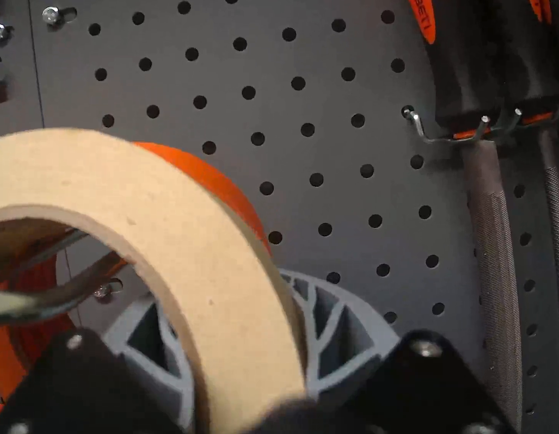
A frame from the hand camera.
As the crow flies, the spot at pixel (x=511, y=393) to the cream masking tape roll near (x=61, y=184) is 8 in.
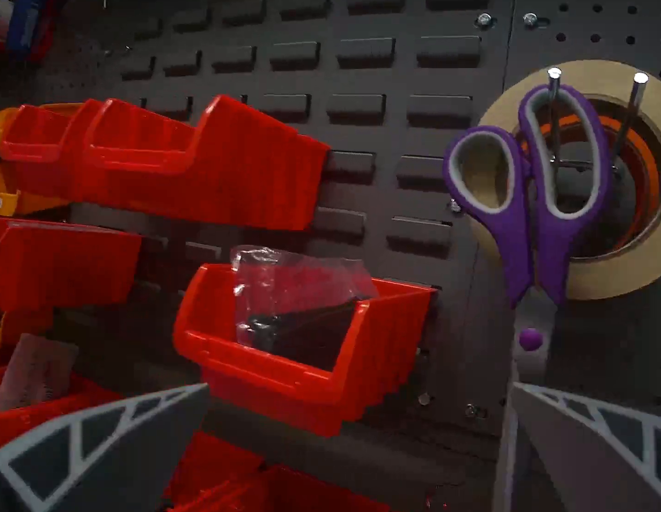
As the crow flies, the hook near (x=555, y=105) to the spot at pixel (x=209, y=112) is 7 in.
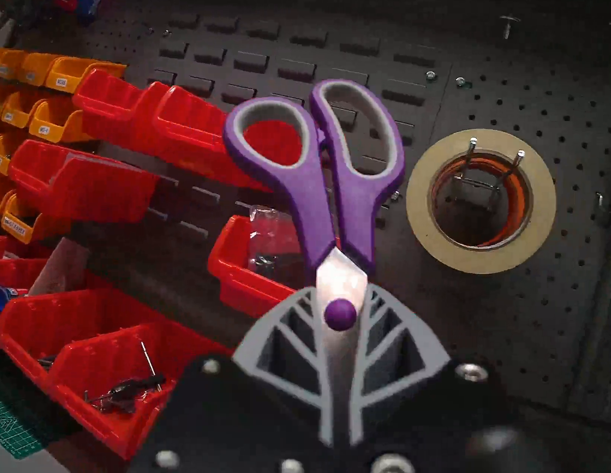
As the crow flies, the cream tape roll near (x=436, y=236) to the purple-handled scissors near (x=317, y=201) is 8 in.
